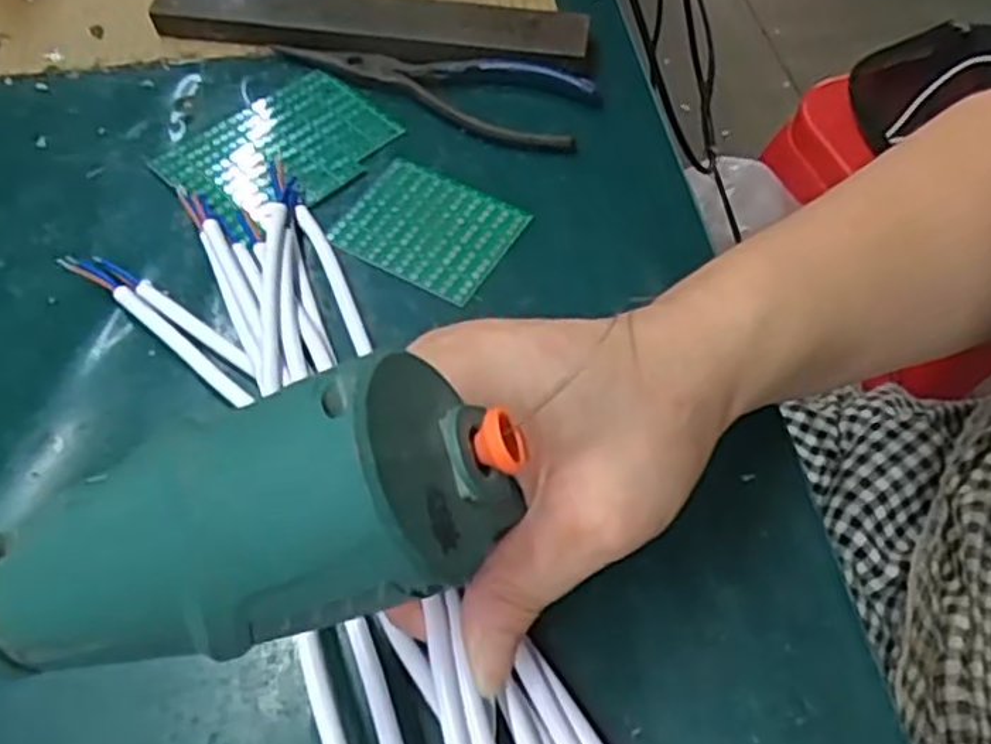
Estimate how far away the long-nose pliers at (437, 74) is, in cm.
40.9
